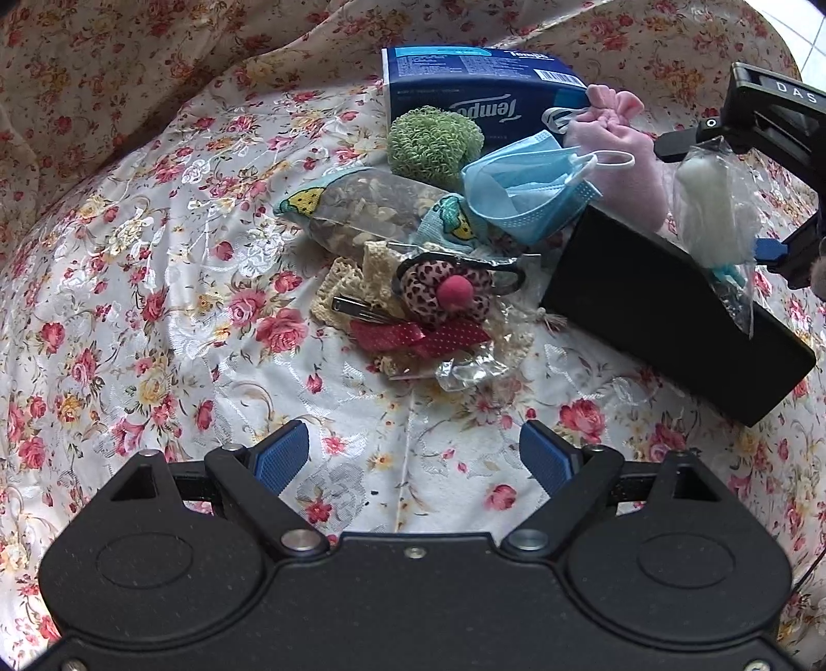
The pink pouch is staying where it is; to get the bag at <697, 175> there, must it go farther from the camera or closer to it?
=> farther
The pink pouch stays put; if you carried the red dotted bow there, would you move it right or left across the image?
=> right
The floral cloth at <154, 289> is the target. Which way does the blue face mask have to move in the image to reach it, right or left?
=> left
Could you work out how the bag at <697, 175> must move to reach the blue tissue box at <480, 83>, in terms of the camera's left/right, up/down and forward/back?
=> left 0.079 m, then up 0.107 m, then forward 0.101 m
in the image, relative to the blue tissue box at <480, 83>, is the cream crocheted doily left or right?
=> left
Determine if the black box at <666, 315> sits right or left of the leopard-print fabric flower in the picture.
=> right
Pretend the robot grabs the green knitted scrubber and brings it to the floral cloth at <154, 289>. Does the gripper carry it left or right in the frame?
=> left
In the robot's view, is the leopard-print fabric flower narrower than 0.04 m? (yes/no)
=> yes
